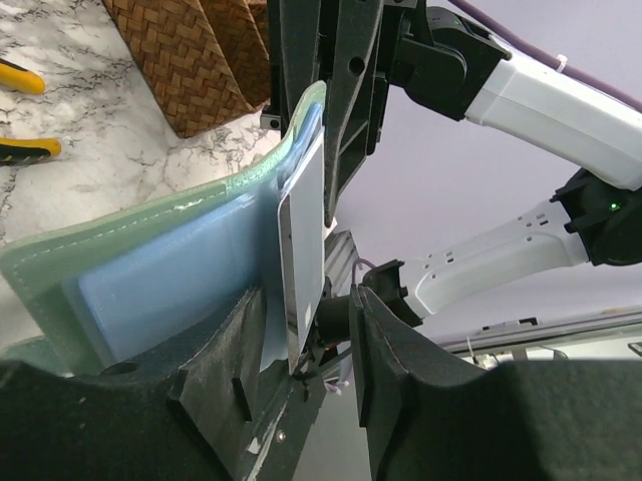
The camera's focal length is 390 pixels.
do i go right to grab the card holder at (36, 265)?
Answer:
no
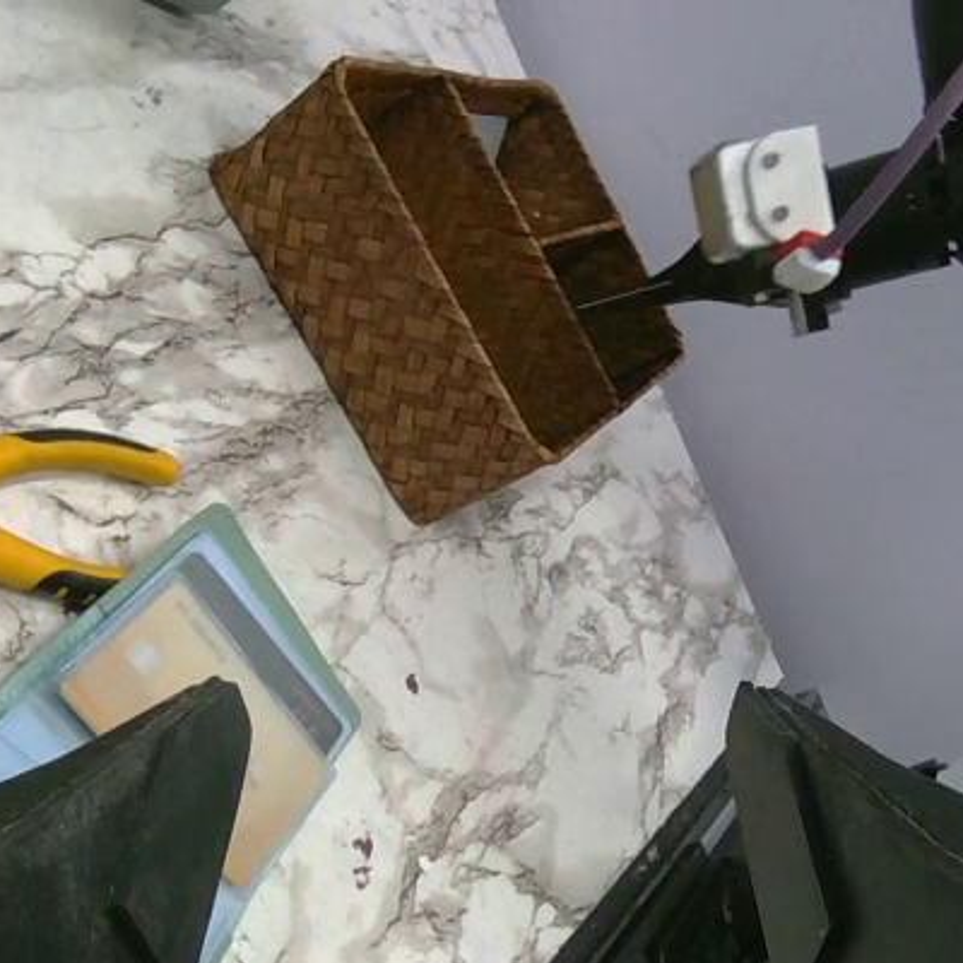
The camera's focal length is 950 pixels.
do i go right to grab the tan card?
Answer:
no
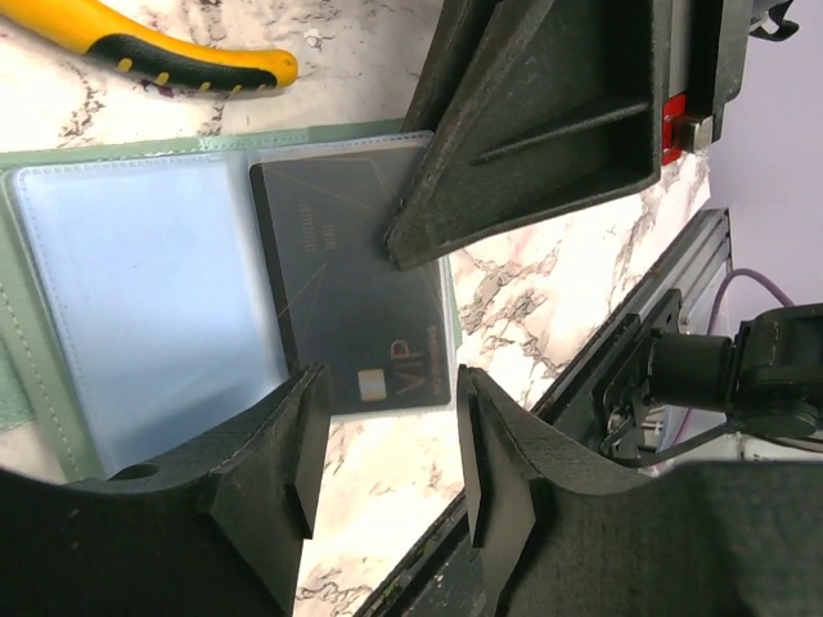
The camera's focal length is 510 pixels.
do i go right to grab the thin credit card?
Answer:
no
